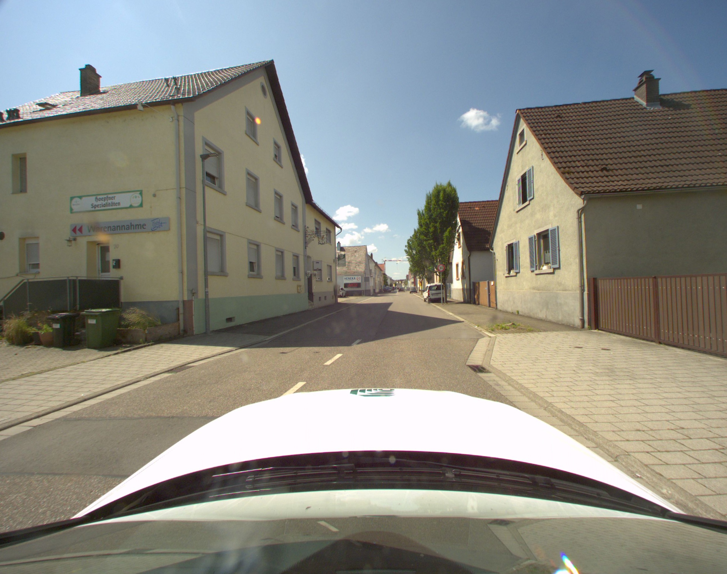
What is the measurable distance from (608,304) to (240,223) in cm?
1383

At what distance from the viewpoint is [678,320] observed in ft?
19.0

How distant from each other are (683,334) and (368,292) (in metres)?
46.3

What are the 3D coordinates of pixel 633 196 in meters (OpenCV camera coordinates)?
(8.02, -2.65, 8.25)

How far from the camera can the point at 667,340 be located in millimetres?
6322

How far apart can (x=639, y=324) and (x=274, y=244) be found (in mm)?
15198

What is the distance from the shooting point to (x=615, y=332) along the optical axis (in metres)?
7.64

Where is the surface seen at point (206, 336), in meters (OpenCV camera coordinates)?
(-5.52, 1.72, 9.26)

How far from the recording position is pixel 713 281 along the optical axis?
5.15 meters

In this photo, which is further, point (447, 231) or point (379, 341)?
point (447, 231)

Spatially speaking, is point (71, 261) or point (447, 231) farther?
point (447, 231)

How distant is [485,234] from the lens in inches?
872

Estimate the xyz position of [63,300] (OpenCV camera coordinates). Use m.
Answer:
(-9.22, 0.46, 8.21)

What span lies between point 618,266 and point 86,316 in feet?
51.1

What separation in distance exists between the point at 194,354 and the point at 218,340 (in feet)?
5.83

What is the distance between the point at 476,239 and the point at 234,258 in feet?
58.5

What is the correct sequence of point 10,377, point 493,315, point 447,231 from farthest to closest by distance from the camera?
point 447,231 > point 493,315 > point 10,377

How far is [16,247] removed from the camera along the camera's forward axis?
10.3 meters

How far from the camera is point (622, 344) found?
628 centimetres

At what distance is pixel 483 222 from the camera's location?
23.0m

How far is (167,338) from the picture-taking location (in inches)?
339

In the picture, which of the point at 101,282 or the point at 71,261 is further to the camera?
the point at 71,261

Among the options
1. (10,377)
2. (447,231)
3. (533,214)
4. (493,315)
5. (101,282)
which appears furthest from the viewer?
(447,231)
